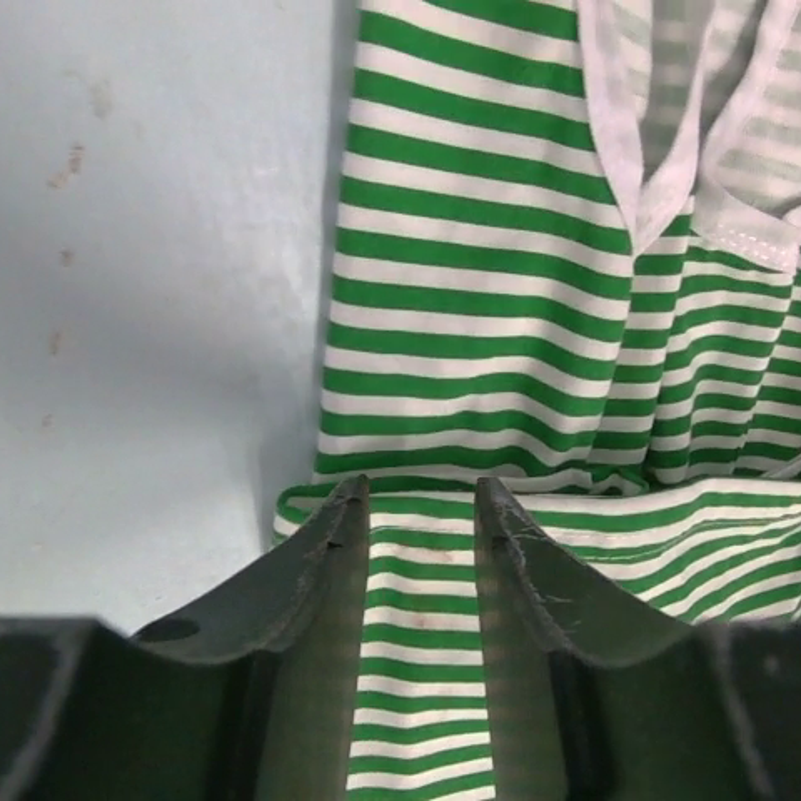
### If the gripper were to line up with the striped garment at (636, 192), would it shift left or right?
right

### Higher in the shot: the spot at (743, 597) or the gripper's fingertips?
the gripper's fingertips

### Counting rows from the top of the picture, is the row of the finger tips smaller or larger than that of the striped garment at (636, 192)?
larger

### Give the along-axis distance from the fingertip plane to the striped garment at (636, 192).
about 0.058 m

